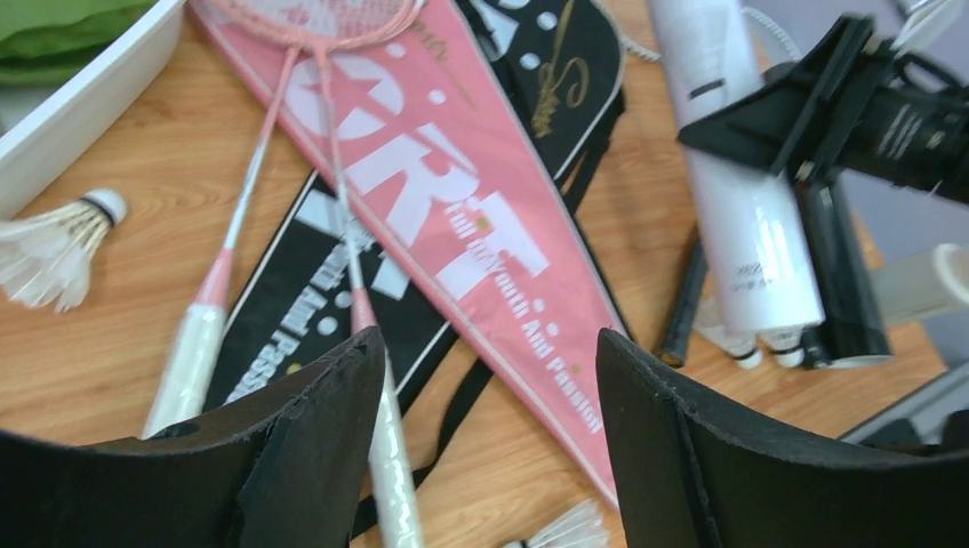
At a constant speed, which of the tube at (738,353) or the white shuttlecock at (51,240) would the camera reach sooner if heading straight for it?
Answer: the white shuttlecock
Someone says the white shuttlecock is nearer to the camera than the tube. Are they right?
Answer: yes
A guess about which side of the white shuttlecock the tube is on turned out correct. Which side was guessed, right or left?
Answer: right
After mirroring the image horizontally, which of the two has the smaller x coordinate, the white racket handle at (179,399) or the tube?
Answer: the tube
To get closer to the white racket handle, which way should the gripper slide sideways in the camera's view, right or left?
Answer: left
